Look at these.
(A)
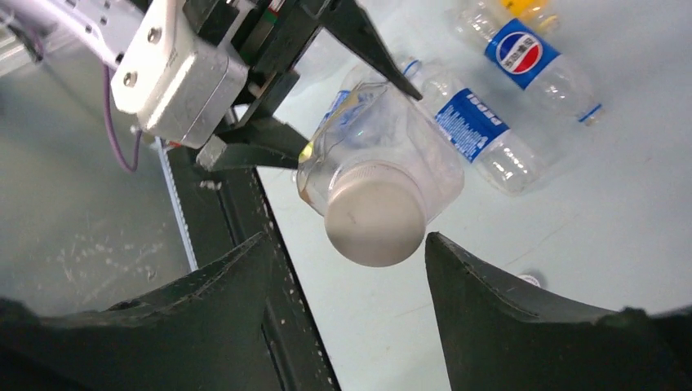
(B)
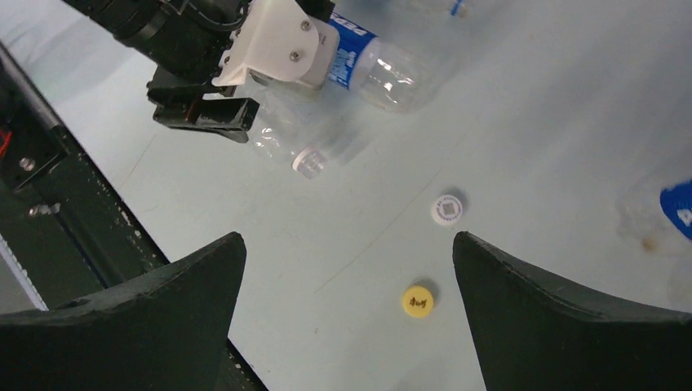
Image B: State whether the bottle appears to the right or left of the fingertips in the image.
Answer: Right.
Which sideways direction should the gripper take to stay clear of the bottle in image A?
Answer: Left.
